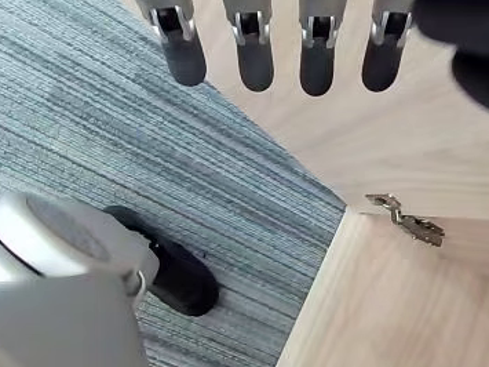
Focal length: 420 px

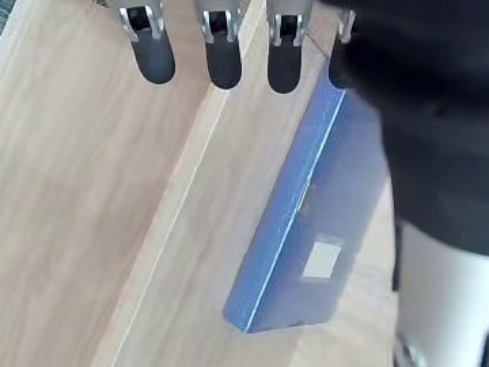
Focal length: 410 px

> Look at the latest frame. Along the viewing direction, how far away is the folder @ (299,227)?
Maybe 17.2 inches.
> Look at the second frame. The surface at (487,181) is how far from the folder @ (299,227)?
Around 14.3 inches.
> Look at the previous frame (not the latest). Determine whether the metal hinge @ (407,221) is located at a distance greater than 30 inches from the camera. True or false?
false
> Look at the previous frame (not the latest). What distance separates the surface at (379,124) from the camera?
13.2 inches.
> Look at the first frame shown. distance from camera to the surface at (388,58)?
I'd say 5.6 inches.
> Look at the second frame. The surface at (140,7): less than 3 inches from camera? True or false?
false
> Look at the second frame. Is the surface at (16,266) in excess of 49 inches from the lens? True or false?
false
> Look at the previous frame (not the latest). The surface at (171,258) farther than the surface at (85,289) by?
Roughly 12.8 inches.
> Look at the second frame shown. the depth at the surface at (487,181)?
3.0 inches.
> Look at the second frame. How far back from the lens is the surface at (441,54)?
Close to 2.7 inches.
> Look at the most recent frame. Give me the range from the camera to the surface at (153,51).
That's 7.7 inches.
